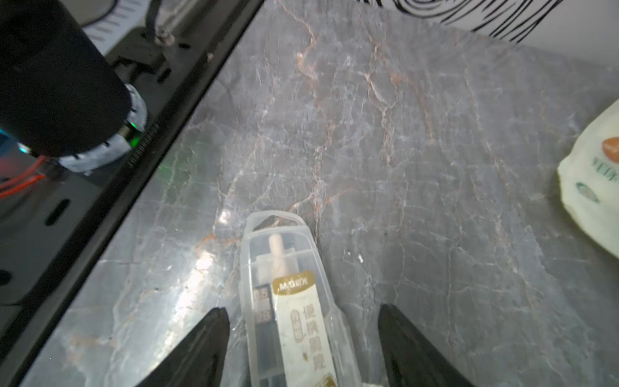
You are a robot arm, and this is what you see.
The distance from the camera to point (x=479, y=168) is 6.6 inches.
From the lens, point (x=103, y=122) is about 4.9 inches away.
Between point (x=358, y=367) and point (x=237, y=207), the one lying at greater depth is point (x=237, y=207).
